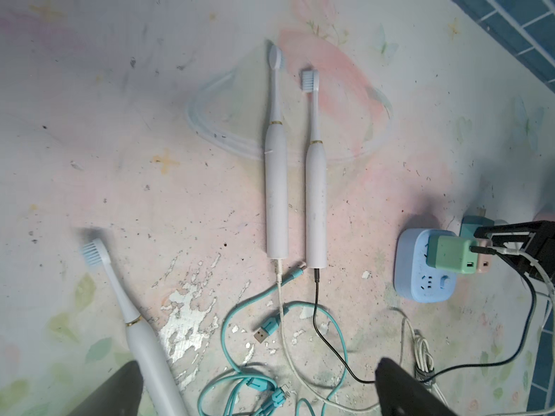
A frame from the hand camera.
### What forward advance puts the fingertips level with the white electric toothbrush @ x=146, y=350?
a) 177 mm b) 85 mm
b

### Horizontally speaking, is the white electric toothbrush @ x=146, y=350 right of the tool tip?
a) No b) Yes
a

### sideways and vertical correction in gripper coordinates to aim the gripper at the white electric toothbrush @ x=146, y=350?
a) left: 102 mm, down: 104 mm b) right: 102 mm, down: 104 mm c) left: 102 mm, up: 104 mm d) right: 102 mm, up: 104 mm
a

